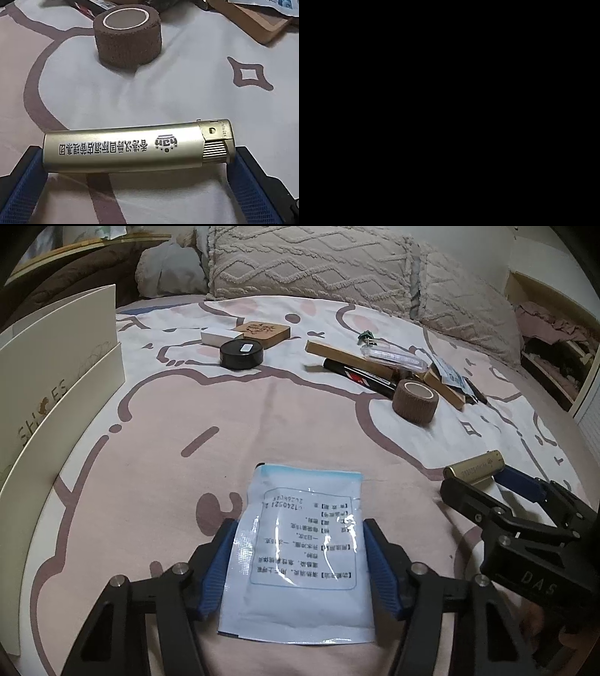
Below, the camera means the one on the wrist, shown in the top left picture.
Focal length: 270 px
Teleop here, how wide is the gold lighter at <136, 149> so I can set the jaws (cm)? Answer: ~1.8cm.
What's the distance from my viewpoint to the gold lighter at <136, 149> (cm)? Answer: ~10.5cm.
